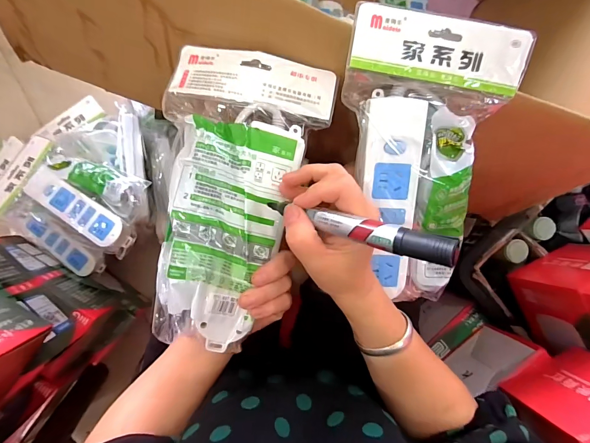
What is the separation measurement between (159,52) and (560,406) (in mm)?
600

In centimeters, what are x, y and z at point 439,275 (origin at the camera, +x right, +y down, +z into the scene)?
(14.8, 5.6, 35.1)

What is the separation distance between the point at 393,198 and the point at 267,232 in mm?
123

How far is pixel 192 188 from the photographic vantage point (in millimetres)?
289

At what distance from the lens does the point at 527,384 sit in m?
0.447

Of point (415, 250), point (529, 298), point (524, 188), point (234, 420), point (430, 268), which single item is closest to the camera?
point (415, 250)

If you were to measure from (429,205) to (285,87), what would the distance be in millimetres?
176

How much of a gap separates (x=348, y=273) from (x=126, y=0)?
0.323m

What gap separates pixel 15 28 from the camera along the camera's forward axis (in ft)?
1.278

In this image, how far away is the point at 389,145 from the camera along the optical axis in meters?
0.310

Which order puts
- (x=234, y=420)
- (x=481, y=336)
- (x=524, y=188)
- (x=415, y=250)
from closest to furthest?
(x=415, y=250) < (x=234, y=420) < (x=524, y=188) < (x=481, y=336)

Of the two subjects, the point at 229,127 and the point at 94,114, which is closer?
the point at 229,127

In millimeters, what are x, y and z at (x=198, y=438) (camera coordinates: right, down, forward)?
(-75, 169, 265)

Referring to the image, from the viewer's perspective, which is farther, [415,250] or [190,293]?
[190,293]

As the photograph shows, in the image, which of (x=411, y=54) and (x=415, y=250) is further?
(x=411, y=54)

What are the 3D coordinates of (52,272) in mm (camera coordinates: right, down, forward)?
(-418, 88, 588)

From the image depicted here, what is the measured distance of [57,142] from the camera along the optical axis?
617 millimetres

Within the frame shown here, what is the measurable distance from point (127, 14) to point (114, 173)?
0.298 meters

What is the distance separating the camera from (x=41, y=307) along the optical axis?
0.491m

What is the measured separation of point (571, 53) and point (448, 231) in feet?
1.269

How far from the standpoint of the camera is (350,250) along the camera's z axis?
265 millimetres

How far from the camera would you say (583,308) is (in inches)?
17.26

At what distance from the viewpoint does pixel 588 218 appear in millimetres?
549
